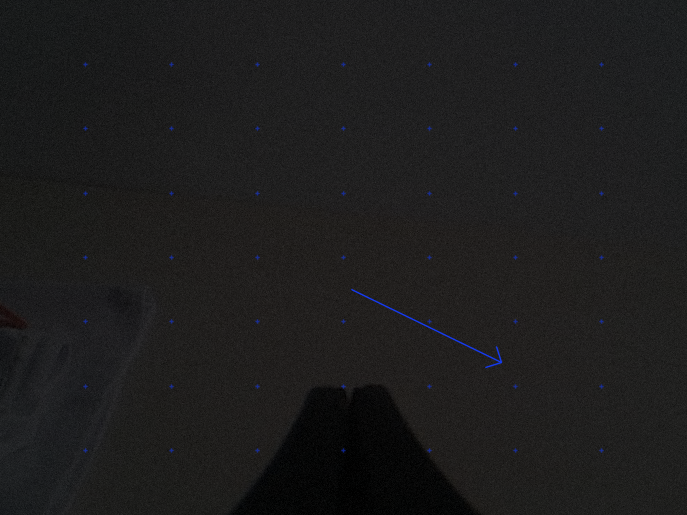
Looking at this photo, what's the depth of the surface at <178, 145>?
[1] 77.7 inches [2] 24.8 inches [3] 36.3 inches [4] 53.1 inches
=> 2
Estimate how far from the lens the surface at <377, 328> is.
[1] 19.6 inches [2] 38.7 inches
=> 1
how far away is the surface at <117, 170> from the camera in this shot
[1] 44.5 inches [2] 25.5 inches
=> 2
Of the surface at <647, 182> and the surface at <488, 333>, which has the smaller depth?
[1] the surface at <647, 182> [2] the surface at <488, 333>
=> 2
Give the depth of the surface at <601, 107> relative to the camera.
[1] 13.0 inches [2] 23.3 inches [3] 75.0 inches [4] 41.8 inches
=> 2
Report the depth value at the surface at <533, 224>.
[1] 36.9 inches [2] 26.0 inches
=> 2
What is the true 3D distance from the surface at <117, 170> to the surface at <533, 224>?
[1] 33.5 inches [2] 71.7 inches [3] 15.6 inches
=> 3
